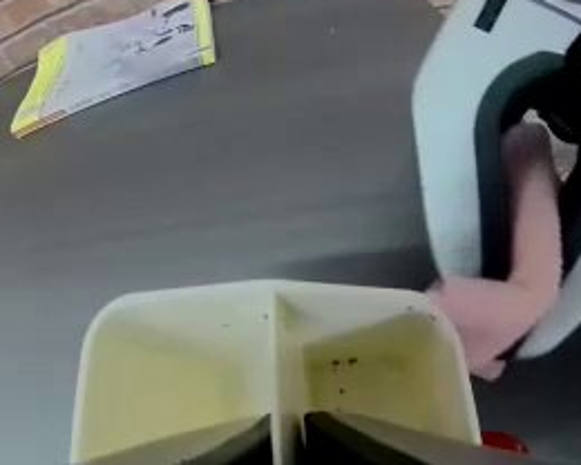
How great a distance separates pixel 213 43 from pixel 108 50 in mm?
148

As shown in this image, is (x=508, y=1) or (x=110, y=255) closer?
(x=508, y=1)

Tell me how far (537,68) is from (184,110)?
0.29 metres

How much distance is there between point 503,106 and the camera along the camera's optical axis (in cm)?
9.1

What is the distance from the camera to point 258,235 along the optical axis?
0.22 metres

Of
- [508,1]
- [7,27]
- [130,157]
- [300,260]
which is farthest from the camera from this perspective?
[7,27]

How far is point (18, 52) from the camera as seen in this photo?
0.44 m

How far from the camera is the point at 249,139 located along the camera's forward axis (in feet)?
0.87

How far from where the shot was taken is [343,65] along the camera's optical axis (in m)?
0.30

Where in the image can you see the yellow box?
(170, 381)

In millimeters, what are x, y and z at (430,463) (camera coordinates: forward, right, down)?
(59, 29, 48)

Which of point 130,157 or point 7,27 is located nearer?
point 130,157

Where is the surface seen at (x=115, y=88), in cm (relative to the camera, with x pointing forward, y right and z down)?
(33.4, -19.4, -16.2)

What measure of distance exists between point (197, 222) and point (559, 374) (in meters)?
0.24

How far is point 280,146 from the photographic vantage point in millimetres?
258

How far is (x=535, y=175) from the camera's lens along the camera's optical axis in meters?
0.10

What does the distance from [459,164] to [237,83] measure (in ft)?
0.87

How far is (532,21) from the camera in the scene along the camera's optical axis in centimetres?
8.2
